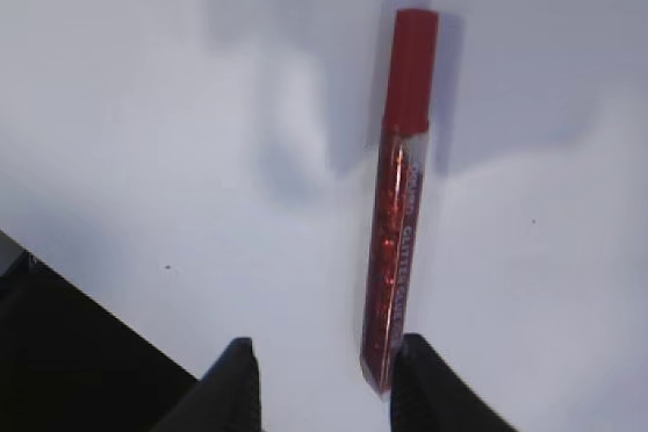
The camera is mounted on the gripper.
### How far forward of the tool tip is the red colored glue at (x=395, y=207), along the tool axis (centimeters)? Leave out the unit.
6.6

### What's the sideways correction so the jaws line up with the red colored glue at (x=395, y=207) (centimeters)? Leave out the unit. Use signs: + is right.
2.4

